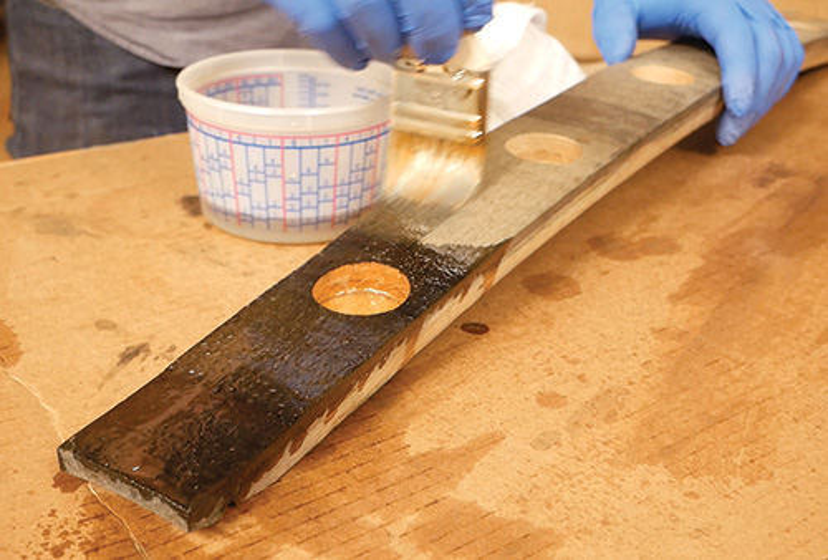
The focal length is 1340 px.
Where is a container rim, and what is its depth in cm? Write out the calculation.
Location: (277, 63)
Edge pixels: (176, 78), (389, 80)
Size in the image = sqrt((389 - 176)^2 + (80 - 78)^2) = 213 px
Actual size: about 11.5 cm
Depth = focal length * actual size / size in the image = 1340 * 11.5 / 213 = 72.3 cm
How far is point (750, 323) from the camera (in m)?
0.639
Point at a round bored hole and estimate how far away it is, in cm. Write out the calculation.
Location: (361, 289)
Edge pixels: (313, 292), (409, 287)
Size in the image = sqrt((409 - 313)^2 + (292 - 287)^2) = 96 px
Actual size: about 4.4 cm
Depth = focal length * actual size / size in the image = 1340 * 4.4 / 96 = 61.4 cm
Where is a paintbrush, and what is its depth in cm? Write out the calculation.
Location: (438, 128)
Edge pixels: (428, 202), (466, 35)
Size in the image = sqrt((466 - 428)^2 + (202 - 35)^2) = 171 px
Actual size: about 8.4 cm
Depth = focal length * actual size / size in the image = 1340 * 8.4 / 171 = 65.8 cm
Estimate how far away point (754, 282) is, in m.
0.674
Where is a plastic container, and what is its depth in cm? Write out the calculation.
Location: (285, 141)
Edge pixels: (181, 101), (383, 169)
Size in the image = sqrt((383 - 181)^2 + (169 - 101)^2) = 213 px
Actual size: about 10.9 cm
Depth = focal length * actual size / size in the image = 1340 * 10.9 / 213 = 68.6 cm
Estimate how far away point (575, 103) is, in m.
0.751
